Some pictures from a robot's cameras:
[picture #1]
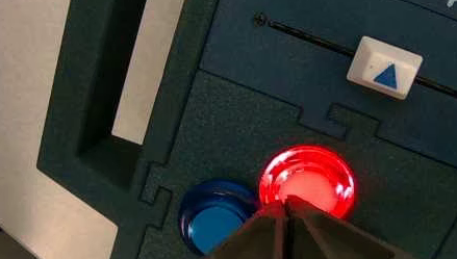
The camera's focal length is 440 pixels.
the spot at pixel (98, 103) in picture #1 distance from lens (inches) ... 6.5
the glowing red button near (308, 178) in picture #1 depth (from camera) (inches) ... 5.8
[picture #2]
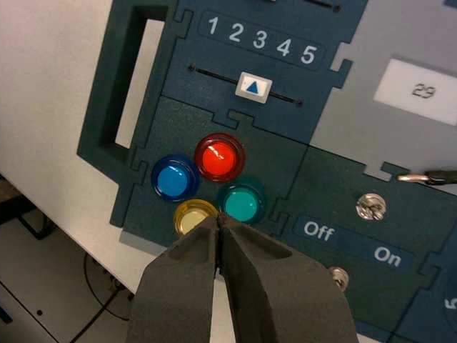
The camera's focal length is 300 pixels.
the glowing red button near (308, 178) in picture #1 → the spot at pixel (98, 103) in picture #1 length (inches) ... 3.2
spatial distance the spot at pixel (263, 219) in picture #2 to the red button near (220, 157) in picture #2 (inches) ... 2.1
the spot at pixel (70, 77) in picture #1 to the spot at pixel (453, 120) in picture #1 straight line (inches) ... 5.1
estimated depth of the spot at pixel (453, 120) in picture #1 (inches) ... 5.4
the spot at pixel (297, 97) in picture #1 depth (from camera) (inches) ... 5.7
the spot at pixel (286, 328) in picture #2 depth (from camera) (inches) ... 2.4
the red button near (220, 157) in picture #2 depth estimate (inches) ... 7.6
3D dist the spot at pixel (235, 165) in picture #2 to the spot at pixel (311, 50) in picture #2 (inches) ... 3.2
